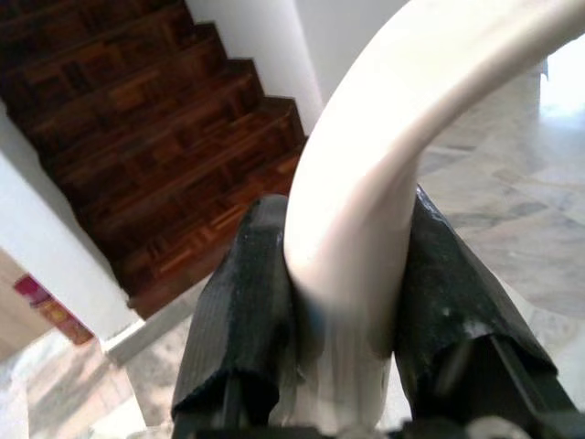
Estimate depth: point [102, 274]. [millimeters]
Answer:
976
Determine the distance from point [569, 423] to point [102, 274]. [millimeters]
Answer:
1075
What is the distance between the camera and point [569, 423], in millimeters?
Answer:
66
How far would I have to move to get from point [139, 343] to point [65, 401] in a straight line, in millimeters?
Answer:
252
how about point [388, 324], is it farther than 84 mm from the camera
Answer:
no
